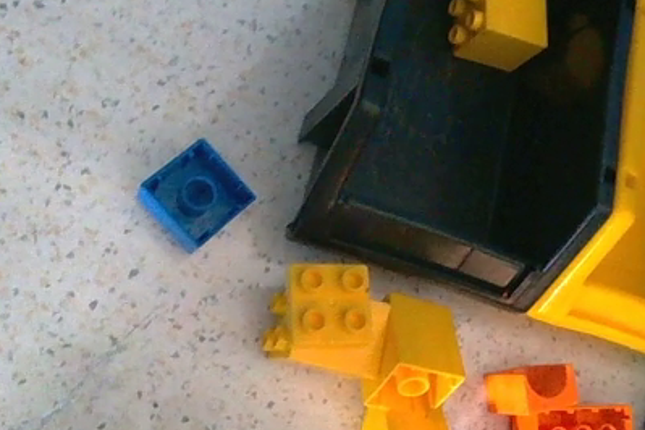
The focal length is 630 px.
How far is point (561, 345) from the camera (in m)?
0.343
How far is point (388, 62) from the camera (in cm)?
22.5
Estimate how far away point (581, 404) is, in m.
0.341
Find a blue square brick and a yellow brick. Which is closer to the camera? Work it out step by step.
Blue square brick: pixel (196, 193), depth ≈ 25.0 cm
Yellow brick: pixel (497, 20), depth ≈ 31.1 cm
Comparison: 25.0 < 31.1
Closer: blue square brick
